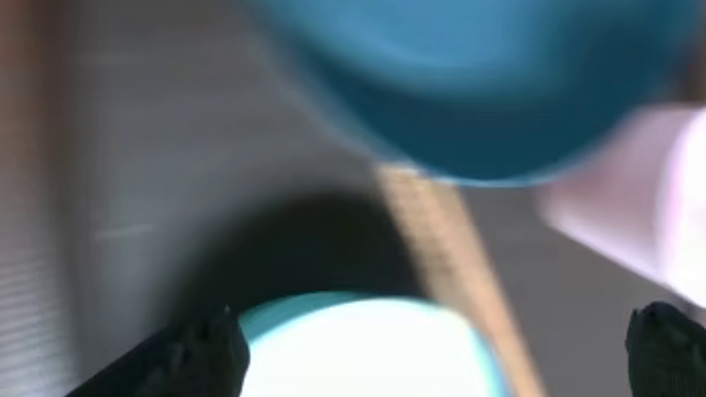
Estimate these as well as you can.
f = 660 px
[request] Where's the pink cup at (686, 202) relative to the claw, left or right?
[A] right
[B] left
[reply] A
[request] gripper pushed 50mm where it points... still short of the pink cup at (686, 202)?
[A] Yes
[B] No
[reply] A
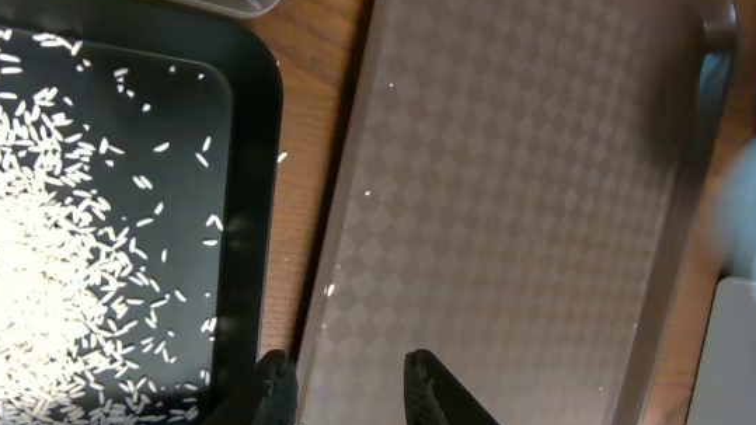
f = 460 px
[request] Where's the tray at (544, 73) relative to the claw, left or right?
[A] left
[B] right
[reply] B
[request] gripper pushed 300mm where it points... still short of the tray at (544, 73)?
[A] No
[B] Yes
[reply] A
